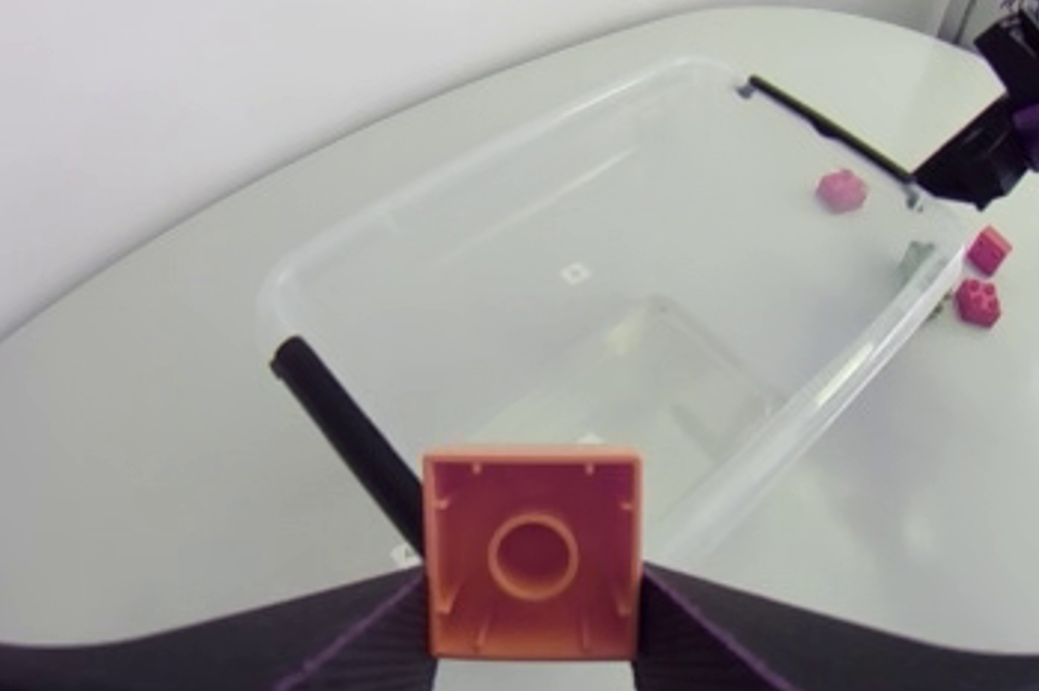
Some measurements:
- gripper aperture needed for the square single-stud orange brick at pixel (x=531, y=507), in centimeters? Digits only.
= 3.2
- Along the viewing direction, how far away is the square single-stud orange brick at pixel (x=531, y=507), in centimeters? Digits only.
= 10.0
